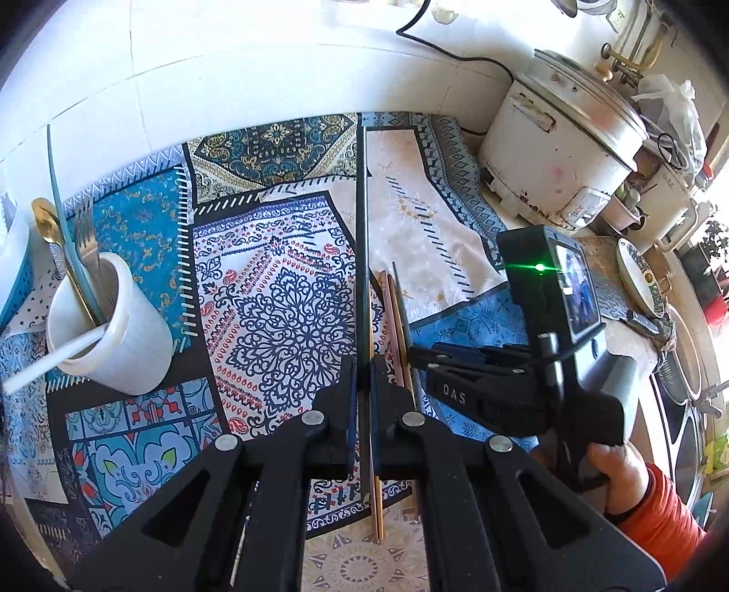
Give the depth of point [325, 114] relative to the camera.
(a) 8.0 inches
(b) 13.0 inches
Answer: b
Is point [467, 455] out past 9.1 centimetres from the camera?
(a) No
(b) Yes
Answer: a
